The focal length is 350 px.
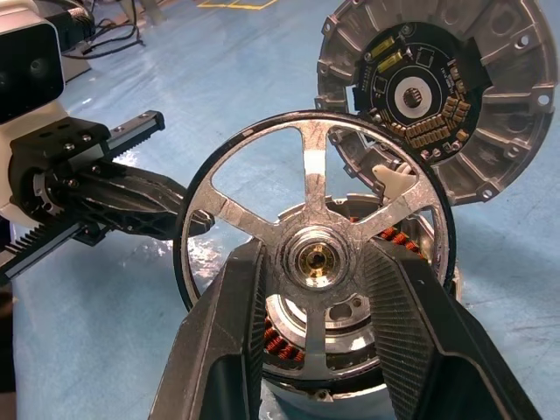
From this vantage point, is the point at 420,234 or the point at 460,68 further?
the point at 420,234

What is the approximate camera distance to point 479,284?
15.5cm

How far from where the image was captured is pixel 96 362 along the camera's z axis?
18.8 cm

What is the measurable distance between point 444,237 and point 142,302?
0.573 feet

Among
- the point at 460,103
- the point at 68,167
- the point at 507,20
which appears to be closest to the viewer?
the point at 507,20

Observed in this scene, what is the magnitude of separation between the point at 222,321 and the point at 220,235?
0.542 feet

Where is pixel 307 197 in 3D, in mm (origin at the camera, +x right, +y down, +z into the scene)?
(9, -4, 99)

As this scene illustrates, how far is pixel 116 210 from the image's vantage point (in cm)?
15.9

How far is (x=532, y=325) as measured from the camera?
5.43 inches

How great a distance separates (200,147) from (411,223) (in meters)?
0.215

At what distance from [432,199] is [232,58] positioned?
40.5 centimetres

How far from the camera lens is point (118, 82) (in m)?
0.523

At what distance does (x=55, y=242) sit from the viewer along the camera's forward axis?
0.170 m

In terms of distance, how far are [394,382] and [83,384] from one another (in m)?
0.176

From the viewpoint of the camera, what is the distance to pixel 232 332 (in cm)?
6.3

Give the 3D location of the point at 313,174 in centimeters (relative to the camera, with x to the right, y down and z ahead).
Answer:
(1.1, -1.0, 9.9)

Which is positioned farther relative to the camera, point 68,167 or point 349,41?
point 68,167

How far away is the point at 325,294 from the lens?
0.097 m

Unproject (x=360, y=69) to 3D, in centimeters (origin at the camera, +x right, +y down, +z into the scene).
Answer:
(3.5, -5.9, 14.4)

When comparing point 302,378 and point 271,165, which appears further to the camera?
point 271,165

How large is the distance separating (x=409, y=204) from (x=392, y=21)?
0.071m

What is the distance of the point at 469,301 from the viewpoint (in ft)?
0.498

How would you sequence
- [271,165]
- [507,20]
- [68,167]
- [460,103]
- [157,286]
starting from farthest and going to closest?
[271,165] → [157,286] → [68,167] → [460,103] → [507,20]
